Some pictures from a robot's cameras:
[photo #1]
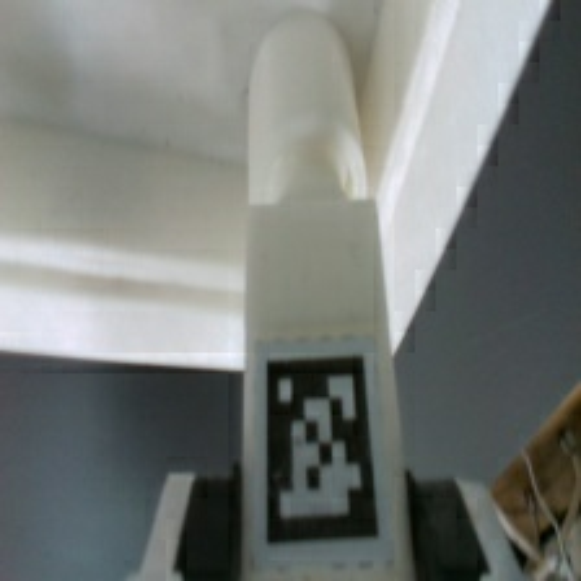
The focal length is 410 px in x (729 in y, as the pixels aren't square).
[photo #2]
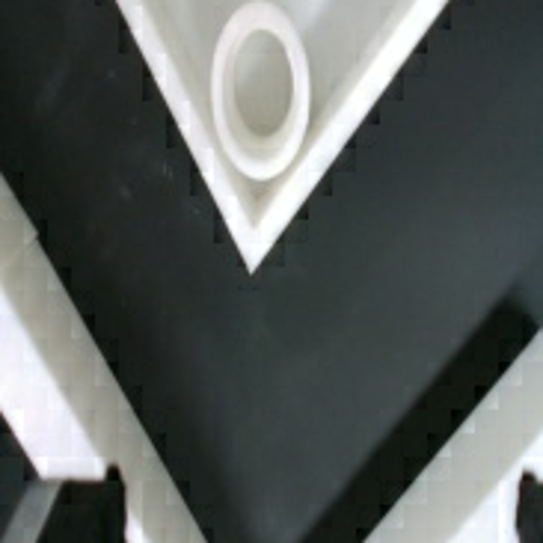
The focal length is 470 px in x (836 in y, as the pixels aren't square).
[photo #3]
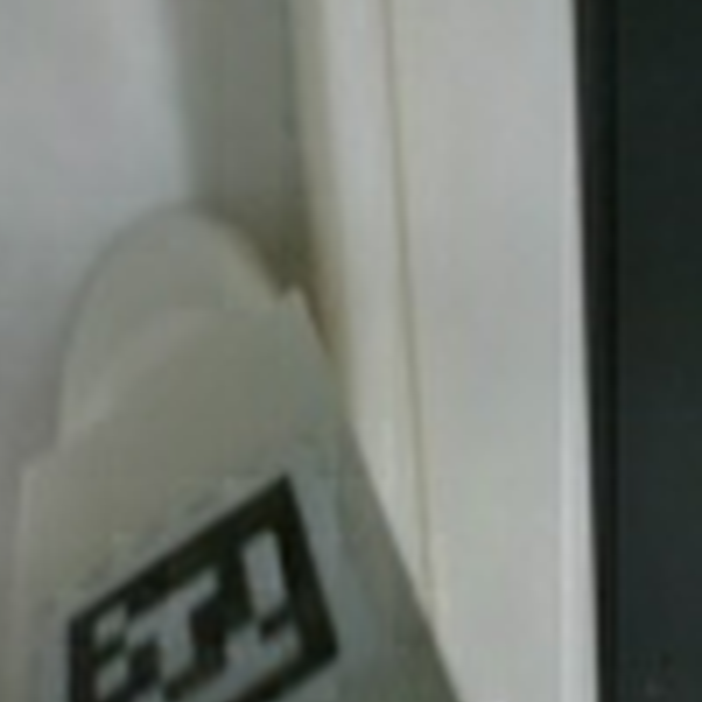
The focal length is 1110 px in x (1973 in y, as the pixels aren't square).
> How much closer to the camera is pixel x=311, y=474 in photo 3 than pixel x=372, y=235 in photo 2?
3.9 in
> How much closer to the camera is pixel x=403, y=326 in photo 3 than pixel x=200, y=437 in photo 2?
3.2 in
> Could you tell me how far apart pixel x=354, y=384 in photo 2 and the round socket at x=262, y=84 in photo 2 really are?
3.2 in
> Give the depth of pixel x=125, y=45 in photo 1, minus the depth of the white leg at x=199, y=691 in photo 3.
1.6 in
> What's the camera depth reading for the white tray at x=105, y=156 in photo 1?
5.1 in
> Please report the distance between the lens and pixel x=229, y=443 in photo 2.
8.1 in
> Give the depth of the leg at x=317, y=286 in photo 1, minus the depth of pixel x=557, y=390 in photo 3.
-2.0 in
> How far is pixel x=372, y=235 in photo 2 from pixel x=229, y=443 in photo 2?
3.1 in
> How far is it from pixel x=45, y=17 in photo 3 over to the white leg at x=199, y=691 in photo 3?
2.9 in
